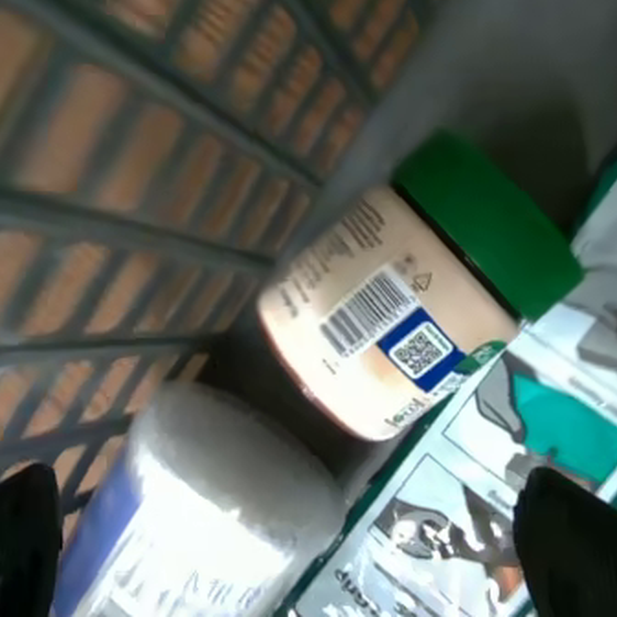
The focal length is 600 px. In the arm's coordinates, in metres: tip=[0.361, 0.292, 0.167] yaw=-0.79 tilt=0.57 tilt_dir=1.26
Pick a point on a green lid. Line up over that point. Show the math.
Green lid: at (480, 210)
Where the gripper would land: (362, 418)
Gap right in the picture ~ 0.032 m
Gap up in the picture ~ 0.060 m
Picture right, in the arm's axes = (cos(yaw), sin(yaw)) = (cos(-0.79), sin(-0.79)) = (0.704, -0.710)
Picture up, in the arm's axes = (-sin(yaw), cos(yaw)) = (0.710, 0.704)
Move = gap right * picture right + gap up * picture up = 0.032 * (0.704, -0.710) + 0.060 * (0.710, 0.704) = (0.065, 0.020) m
New position = tip + move = (0.361, 0.292) + (0.065, 0.020) = (0.426, 0.312) m
Length of the move = sqrt(0.065**2 + 0.020**2) = 0.068 m
Lined up already (within 0.02 m)? 0.068 >= 0.02, so no
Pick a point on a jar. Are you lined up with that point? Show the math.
Jar: at (399, 303)
Where the gripper would land: (362, 418)
Gap right in the picture ~ 0.011 m
Gap up in the picture ~ 0.033 m
Picture right, in the arm's axes = (cos(yaw), sin(yaw)) = (cos(-0.79), sin(-0.79)) = (0.704, -0.710)
Picture up, in the arm's axes = (-sin(yaw), cos(yaw)) = (0.710, 0.704)
Move = gap right * picture right + gap up * picture up = 0.011 * (0.704, -0.710) + 0.033 * (0.710, 0.704) = (0.031, 0.015) m
New position = tip + move = (0.361, 0.292) + (0.031, 0.015) = (0.392, 0.307) m
Length of the move = sqrt(0.031**2 + 0.015**2) = 0.034 m
Lined up (within 0.02 m)? 0.034 >= 0.02, so no
